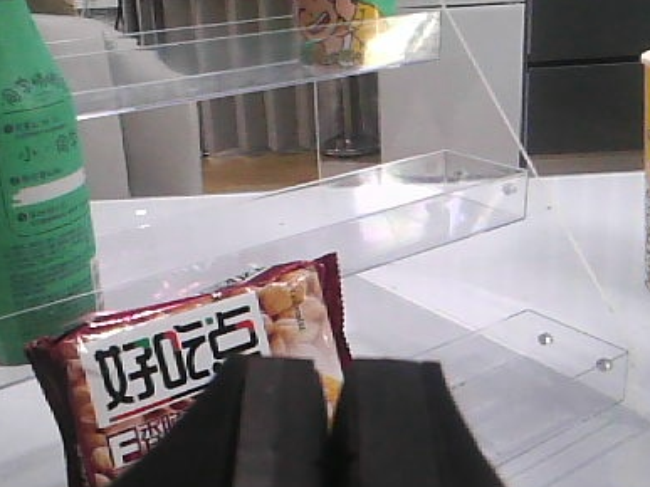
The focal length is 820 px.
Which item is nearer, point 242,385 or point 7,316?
point 242,385

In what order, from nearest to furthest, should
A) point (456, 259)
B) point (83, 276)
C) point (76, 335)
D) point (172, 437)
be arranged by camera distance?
point (172, 437) < point (76, 335) < point (83, 276) < point (456, 259)

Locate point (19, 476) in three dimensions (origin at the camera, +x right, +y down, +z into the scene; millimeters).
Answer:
(-167, 127, 459)

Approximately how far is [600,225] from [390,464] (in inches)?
28.80

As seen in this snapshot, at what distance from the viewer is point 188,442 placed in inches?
3.64

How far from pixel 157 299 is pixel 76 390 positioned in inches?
2.32

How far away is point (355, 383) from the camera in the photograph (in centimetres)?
10.6

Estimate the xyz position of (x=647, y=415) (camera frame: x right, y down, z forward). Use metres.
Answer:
(0.186, 0.099, 0.478)

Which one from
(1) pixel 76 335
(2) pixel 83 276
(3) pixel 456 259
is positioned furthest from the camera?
(3) pixel 456 259

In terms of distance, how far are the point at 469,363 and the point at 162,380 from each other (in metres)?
0.26

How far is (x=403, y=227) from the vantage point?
1.530ft

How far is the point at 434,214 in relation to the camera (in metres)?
0.48

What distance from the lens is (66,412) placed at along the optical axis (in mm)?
326

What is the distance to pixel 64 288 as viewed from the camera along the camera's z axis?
0.36 m

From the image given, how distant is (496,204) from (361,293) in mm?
185

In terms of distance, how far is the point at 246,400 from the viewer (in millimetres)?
104

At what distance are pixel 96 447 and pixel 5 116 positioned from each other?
0.14 meters

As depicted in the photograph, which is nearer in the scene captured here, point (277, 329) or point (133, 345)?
point (133, 345)

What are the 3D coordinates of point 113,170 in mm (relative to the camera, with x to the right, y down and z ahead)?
(-416, -144, 1626)

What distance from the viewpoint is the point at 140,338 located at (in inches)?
13.28

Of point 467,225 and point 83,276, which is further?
point 467,225

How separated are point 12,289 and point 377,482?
297 mm

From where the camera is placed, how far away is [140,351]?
0.34 meters
